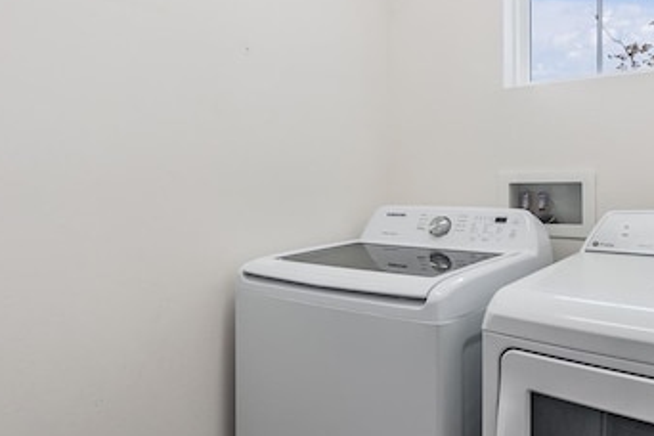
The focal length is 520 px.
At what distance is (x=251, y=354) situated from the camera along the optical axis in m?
1.32

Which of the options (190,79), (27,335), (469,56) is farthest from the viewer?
(469,56)

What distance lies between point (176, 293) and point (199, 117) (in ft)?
1.41

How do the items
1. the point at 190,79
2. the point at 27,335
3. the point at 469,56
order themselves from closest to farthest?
the point at 27,335 < the point at 190,79 < the point at 469,56

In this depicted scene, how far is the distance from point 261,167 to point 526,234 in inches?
29.2

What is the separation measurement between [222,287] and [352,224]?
0.54 meters

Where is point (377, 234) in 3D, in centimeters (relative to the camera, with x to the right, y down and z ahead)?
(17, 5, 165)

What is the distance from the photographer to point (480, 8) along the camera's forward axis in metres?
1.65

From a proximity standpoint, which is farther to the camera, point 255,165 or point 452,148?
point 452,148

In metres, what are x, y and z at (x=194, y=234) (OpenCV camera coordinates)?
(-0.31, 0.04, 1.33)

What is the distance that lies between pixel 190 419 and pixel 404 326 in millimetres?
654

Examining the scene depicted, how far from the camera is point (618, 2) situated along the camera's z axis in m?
1.49

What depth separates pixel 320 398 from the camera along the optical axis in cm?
117

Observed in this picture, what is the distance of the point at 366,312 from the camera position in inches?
42.1

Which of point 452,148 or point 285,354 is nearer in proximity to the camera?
point 285,354

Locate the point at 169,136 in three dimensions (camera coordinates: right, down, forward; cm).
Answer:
(-36, -19, 128)

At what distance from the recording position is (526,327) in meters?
0.80

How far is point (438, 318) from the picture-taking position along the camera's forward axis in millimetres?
963

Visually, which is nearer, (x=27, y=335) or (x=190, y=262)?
(x=27, y=335)

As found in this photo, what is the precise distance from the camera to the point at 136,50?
122cm

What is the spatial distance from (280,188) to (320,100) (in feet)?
1.08

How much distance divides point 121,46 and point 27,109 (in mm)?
238

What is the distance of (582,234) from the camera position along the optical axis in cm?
143
